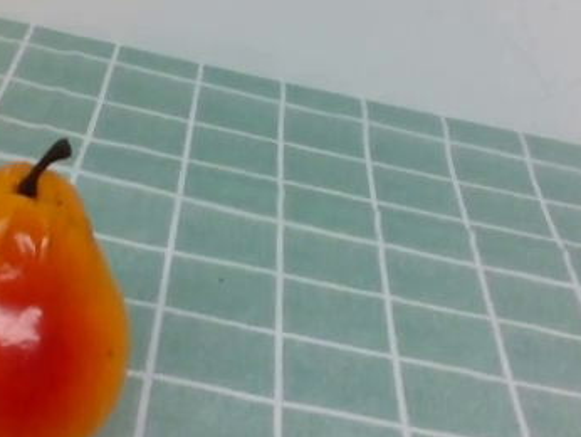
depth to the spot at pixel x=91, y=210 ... 18.1 inches
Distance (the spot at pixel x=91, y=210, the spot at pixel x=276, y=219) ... 3.6 inches
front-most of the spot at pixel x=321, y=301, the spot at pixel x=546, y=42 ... the spot at pixel x=321, y=301
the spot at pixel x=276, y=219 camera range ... 19.6 inches
